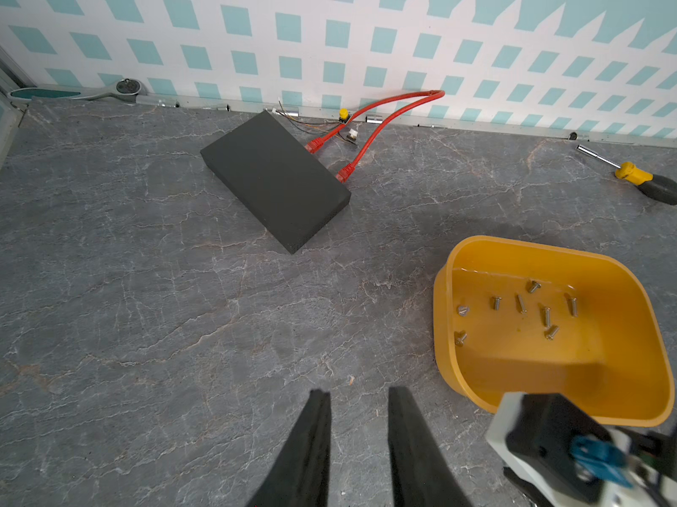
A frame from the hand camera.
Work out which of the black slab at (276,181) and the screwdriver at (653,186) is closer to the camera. It looks like the black slab is nearer.
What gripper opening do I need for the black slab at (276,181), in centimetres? It measures about 10.1 centimetres.
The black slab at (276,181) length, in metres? close to 0.161 metres
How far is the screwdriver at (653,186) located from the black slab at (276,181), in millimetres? I get 594 millimetres.
